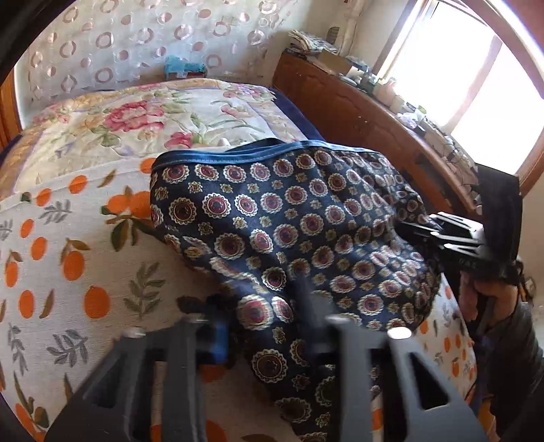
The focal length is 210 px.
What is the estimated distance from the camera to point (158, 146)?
0.540 meters

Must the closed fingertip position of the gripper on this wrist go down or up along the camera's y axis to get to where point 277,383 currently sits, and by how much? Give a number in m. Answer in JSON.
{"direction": "down", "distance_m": 0.044}

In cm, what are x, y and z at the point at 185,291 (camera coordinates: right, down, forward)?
(-4.8, 3.8, 11.3)

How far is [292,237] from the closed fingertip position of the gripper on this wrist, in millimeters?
34

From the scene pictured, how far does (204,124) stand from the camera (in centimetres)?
66.5

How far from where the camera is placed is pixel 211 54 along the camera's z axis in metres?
1.204

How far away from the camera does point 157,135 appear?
566mm

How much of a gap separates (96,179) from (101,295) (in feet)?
0.332

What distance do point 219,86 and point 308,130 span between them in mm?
525

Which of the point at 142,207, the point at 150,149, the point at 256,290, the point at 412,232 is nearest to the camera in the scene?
the point at 256,290

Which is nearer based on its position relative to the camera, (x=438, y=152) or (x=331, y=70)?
(x=438, y=152)

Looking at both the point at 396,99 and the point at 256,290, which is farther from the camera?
the point at 396,99

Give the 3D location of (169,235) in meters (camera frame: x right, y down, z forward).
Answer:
(-0.050, 0.004, 0.101)

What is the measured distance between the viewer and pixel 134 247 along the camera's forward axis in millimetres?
116

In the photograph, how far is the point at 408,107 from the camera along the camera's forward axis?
3.408 ft

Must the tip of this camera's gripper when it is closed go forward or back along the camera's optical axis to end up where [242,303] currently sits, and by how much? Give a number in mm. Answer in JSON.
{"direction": "back", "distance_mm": 35}

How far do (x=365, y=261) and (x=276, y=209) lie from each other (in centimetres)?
8.3

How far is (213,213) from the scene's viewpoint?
0.112 m

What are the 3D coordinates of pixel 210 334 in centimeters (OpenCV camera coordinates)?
(-2.3, 4.3, 7.5)

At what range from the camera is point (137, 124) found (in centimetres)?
56.9

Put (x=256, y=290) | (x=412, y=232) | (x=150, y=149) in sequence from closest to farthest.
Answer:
(x=256, y=290)
(x=412, y=232)
(x=150, y=149)

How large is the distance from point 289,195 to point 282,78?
75.30 inches

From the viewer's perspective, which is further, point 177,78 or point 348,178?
point 177,78

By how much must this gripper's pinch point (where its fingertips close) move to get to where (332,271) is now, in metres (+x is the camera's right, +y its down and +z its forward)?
(0.046, -0.004, 0.008)

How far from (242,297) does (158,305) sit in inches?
2.06

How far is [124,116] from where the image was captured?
579 millimetres

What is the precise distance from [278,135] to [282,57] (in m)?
1.352
